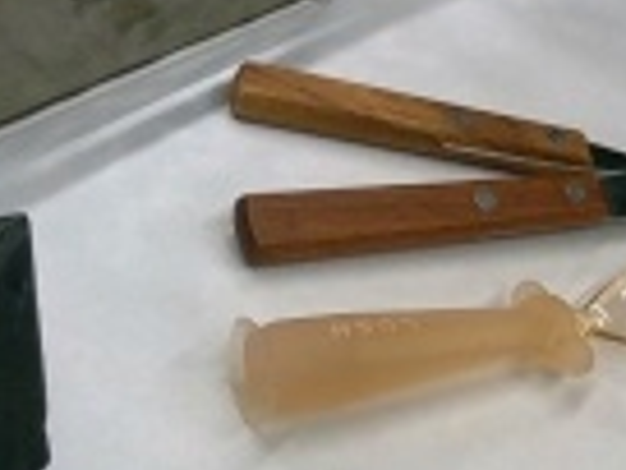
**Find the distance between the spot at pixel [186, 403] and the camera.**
Roughly 0.200m

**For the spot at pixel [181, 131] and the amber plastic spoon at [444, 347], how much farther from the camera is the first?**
Roughly 0.047m

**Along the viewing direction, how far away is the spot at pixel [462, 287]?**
Roughly 0.242m

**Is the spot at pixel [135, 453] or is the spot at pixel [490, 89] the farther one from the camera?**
The spot at pixel [490, 89]

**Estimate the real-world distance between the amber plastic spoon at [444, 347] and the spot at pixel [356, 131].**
Roughly 0.077m

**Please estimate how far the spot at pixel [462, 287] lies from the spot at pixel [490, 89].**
Roughly 0.088m

